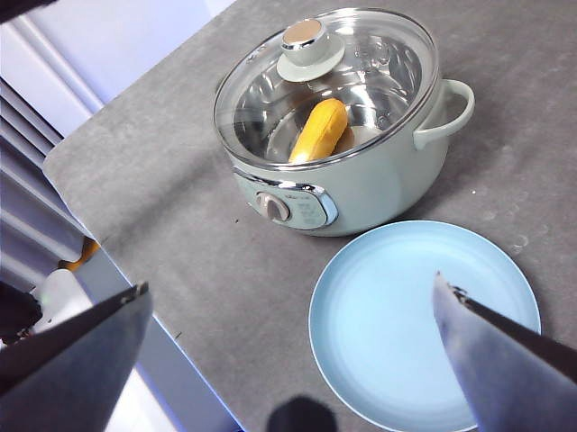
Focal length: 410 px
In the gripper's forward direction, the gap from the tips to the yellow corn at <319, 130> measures 35 centimeters.
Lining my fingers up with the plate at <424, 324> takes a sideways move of 12 centimeters to the right.
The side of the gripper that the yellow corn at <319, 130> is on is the right.
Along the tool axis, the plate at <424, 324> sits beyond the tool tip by 20 centimeters.
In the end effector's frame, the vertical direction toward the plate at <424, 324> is down.
